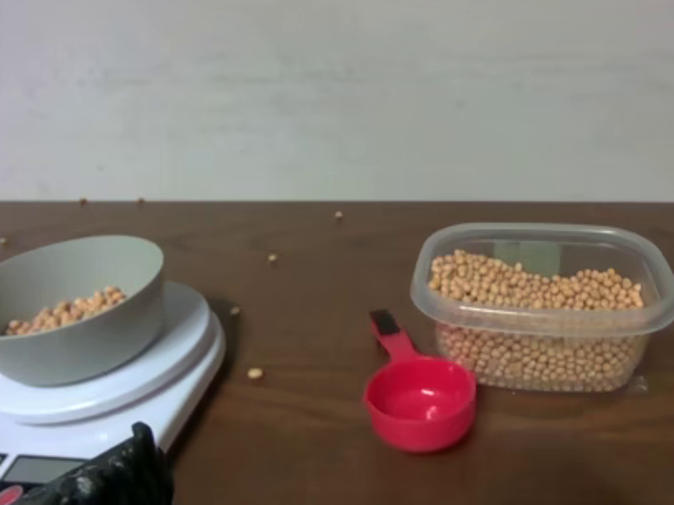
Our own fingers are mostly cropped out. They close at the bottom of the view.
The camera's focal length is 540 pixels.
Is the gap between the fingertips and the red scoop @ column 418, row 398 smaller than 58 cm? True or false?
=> true
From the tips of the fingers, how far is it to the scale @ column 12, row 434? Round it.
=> My estimate: 0.32 m.
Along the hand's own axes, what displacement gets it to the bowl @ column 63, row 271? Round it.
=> Measured from the fingertips in the gripper's frame, the bowl @ column 63, row 271 lies 0.25 m to the left, 0.07 m down and 0.27 m forward.
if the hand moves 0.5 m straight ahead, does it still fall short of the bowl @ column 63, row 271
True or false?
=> false
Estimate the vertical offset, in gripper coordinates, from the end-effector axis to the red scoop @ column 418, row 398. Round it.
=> It's 0.13 m down in the gripper's frame.
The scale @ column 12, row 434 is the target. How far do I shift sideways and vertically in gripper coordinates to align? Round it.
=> The gripper should go 0.23 m to the left and 0.13 m down.
